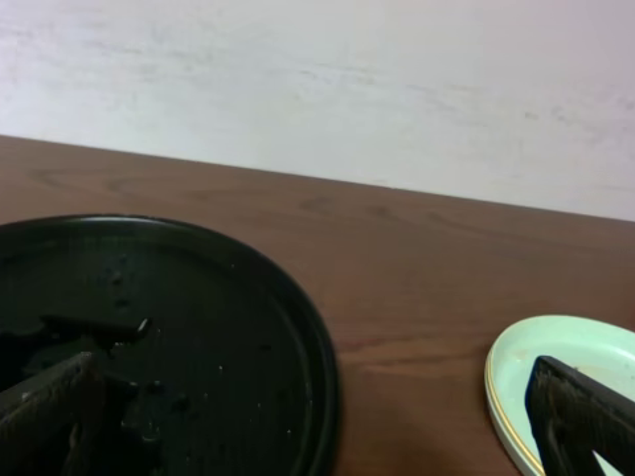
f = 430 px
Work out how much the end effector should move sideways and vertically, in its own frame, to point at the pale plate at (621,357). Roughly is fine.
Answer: 25 cm to the right / 16 cm down.
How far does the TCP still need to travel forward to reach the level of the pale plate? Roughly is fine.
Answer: About 20 cm.
